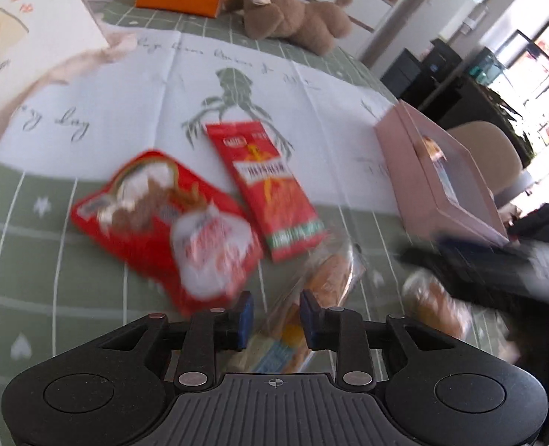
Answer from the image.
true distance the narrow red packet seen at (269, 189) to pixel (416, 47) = 121.1 inches
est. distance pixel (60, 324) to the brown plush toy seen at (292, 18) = 20.6 inches
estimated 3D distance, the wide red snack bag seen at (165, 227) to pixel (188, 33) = 13.6 inches
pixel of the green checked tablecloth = (50, 282)
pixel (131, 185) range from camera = 6.9 inches
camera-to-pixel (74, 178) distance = 6.6 inches
